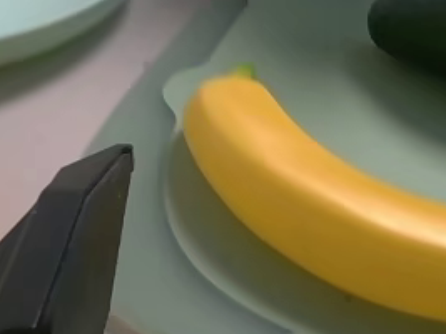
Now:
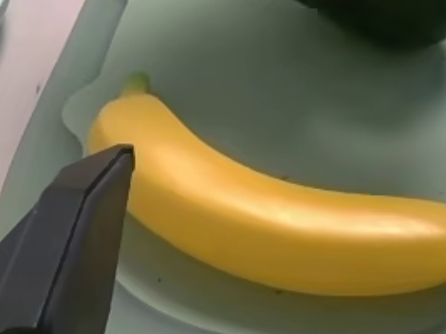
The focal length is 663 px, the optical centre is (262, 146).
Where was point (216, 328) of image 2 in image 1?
[274, 318]
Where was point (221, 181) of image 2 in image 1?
[312, 166]
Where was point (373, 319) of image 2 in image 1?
out of view
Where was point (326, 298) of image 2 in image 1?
[400, 316]
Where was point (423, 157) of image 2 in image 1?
out of view
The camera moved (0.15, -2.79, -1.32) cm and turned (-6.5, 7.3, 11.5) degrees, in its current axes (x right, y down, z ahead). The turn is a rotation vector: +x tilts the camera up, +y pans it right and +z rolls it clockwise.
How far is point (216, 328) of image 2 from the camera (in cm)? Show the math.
Match in image 1: (274, 318)
Lens distortion: small
Without the rotation = (274, 318) rotated by (6.5, -7.3, -11.5) degrees = (216, 243)
Shift in y = 243 - 328 = -85 px
Pixels from centre = 243 - 146 = 97 px
Depth = (focal length · move down - pixels from centre · move ahead) / shift = (663 · (-2.79) - 97 · (-1.32)) / (-85) = (-1849.77 - (-128.04)) / (-85) = -1721.73 / (-85) = 20.3 cm
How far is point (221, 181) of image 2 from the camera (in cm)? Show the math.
Match in image 1: (312, 166)
Lens distortion: small
Without the rotation = (312, 166) rotated by (6.5, -7.3, -11.5) degrees = (223, 89)
Shift in y = 89 - 181 = -92 px
Pixels from centre = 89 - 146 = -57 px
Depth = (focal length · move down - pixels from centre · move ahead) / shift = (663 · (-2.79) - (-57) · (-1.32)) / (-92) = (-1849.77 - 75.24) / (-92) = -1925.01 / (-92) = 20.9 cm
